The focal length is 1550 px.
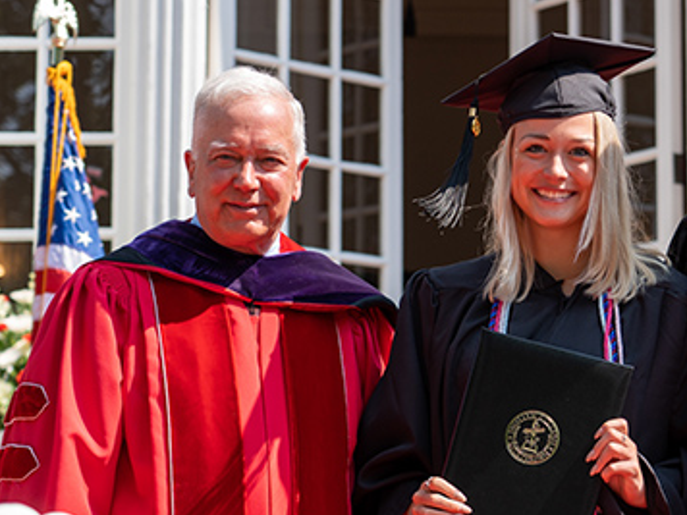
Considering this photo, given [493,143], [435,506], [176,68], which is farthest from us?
[493,143]

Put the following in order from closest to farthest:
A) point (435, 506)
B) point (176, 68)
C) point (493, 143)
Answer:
1. point (435, 506)
2. point (176, 68)
3. point (493, 143)

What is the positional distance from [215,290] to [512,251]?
0.69m

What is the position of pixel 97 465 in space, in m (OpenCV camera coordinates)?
(-0.53, 0.45, 3.40)

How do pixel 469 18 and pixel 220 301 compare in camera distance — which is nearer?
pixel 220 301

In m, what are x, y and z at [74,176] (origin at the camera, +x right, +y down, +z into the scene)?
(-0.99, -0.30, 5.83)

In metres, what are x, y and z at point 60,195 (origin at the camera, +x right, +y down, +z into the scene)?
(-1.03, -0.23, 5.80)

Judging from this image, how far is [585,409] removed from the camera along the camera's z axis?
3.16 m

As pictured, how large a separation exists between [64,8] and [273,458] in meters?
2.91

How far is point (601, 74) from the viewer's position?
3.65m

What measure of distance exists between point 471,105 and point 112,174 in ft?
9.91

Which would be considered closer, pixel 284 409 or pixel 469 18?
pixel 284 409

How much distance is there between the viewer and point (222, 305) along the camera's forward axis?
3.58 metres

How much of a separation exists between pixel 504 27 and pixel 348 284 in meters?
6.51

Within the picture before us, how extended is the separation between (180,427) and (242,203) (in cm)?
53

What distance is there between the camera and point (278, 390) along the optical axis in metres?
3.55

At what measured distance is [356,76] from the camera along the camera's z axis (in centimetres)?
696

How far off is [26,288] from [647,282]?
3.57 meters

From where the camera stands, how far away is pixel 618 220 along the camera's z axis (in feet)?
11.1

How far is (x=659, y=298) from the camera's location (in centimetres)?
337

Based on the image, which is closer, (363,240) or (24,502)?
(24,502)

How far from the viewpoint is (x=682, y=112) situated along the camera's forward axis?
6427mm

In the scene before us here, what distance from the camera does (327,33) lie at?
6971 millimetres
